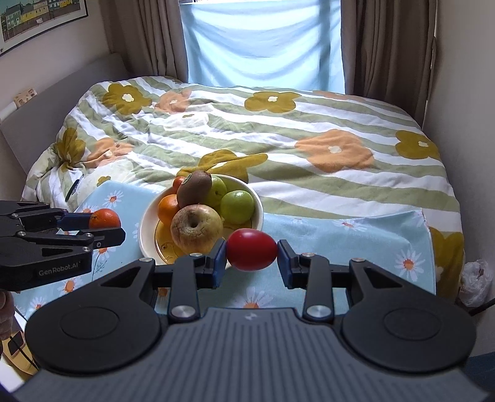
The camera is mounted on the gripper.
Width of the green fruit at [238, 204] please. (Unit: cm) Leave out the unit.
5.0

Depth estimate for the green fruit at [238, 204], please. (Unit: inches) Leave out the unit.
13.2

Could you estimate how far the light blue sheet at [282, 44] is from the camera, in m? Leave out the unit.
1.255

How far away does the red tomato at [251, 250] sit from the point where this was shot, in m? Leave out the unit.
0.129

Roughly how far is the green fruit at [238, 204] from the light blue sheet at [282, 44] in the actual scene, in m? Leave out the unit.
1.350

